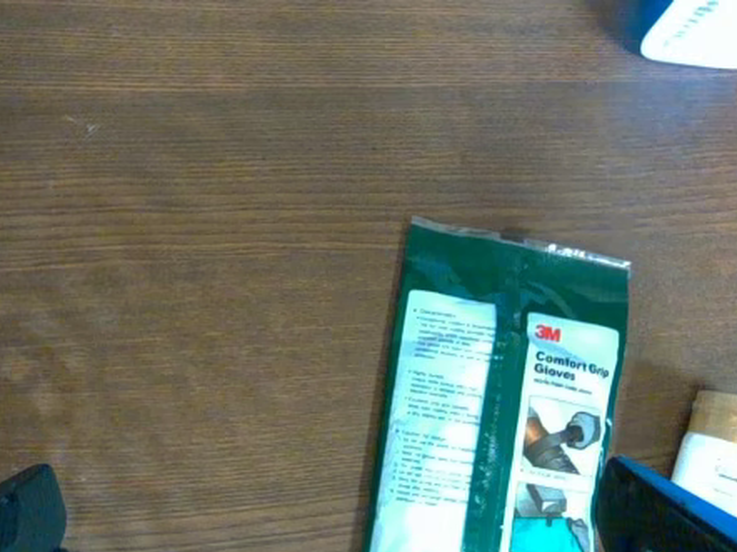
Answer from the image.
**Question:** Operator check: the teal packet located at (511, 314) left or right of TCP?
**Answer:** Right

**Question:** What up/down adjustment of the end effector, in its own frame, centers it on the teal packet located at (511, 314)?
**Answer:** 7.4 cm down

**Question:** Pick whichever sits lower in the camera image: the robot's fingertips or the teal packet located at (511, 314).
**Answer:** The robot's fingertips

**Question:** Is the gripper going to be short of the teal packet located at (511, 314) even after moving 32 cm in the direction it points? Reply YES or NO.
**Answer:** NO

